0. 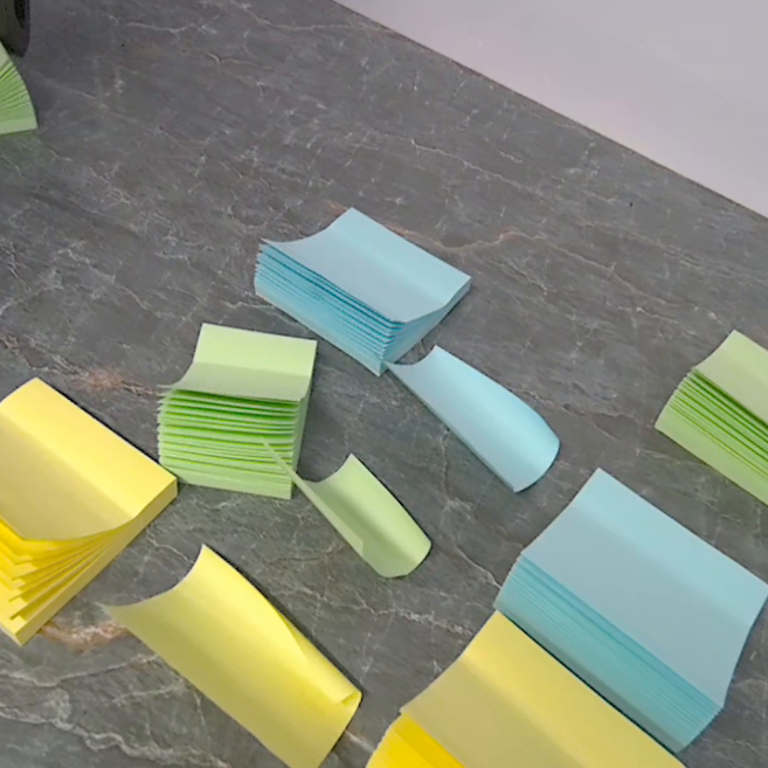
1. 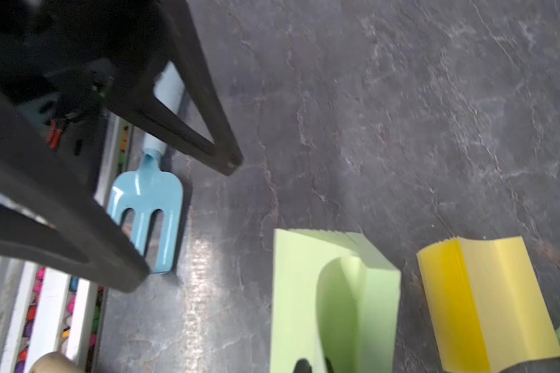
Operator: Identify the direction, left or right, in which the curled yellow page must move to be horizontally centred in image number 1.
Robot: Left
